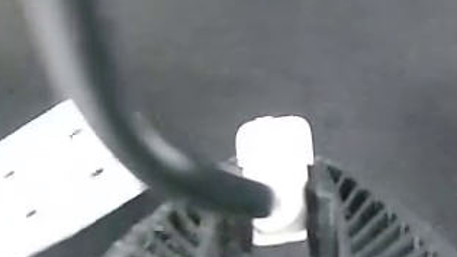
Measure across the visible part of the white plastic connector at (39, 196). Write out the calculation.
Real size ≈ 3.4 cm
Edges: (4, 139), (65, 238)
Apparent size = √((65 - 4)² + (238 - 139)²) = 116 px
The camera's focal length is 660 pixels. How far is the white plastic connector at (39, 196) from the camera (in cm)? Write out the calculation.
Distance = focal length × real size / apparent size = 660 × 3.4 / 116 = 19.3 cm
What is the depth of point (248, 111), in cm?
19.1
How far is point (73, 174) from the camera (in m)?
0.179
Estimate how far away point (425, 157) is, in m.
0.187
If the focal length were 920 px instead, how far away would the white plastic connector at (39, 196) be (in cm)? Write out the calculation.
Distance = focal length × real size / apparent size = 920 × 3.4 / 116 = 27.0 cm
